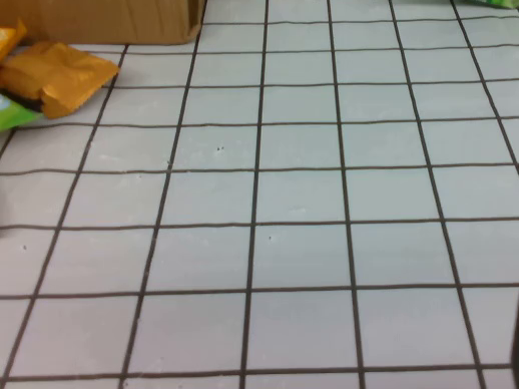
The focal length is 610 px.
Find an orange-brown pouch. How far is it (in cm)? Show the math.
Location: (55, 73)
Edges: (42, 112), (67, 45)
Apparent size = √((67 − 42)² + (112 − 45)²) = 72 px
Physical size ≈ 4.6 cm
Depth = focal length × physical size ÷ apparent size = 610 × 4.6 ÷ 72 = 39.0 cm
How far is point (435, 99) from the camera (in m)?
0.399
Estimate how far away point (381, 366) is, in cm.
26.7
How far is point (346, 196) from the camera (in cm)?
33.7
